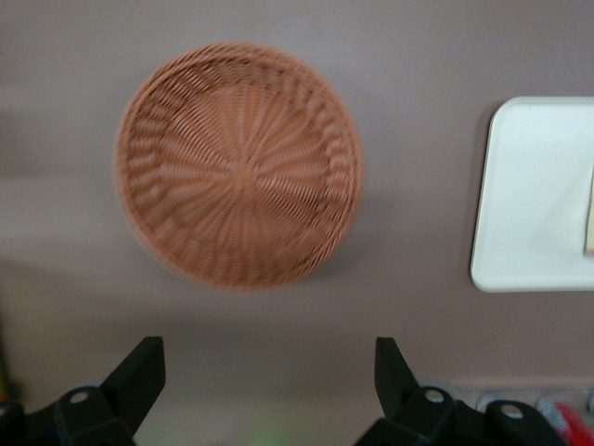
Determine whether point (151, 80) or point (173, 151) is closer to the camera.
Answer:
point (151, 80)
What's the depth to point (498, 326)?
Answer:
55.1 cm
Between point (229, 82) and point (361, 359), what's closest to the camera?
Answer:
point (229, 82)
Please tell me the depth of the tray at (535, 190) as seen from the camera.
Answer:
49.0 cm
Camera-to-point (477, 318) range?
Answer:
54.5 cm
